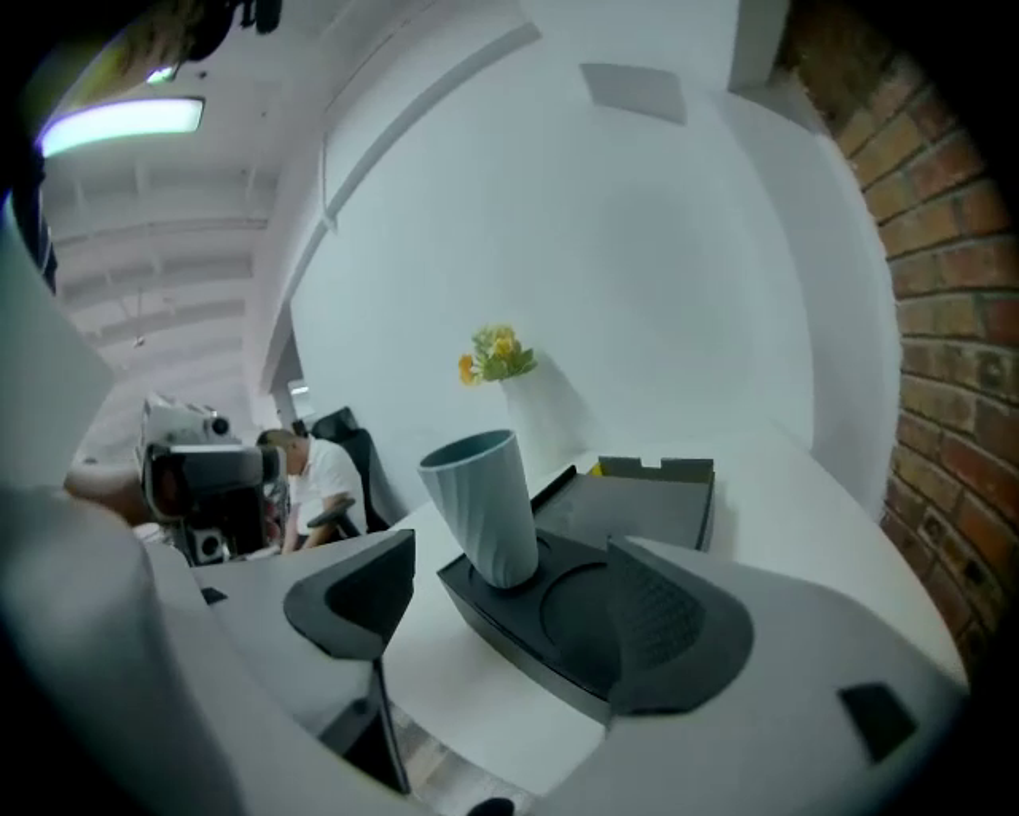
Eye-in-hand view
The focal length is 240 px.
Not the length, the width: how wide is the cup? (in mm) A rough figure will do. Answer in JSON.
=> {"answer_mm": 62}
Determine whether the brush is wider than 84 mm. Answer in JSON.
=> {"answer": null}
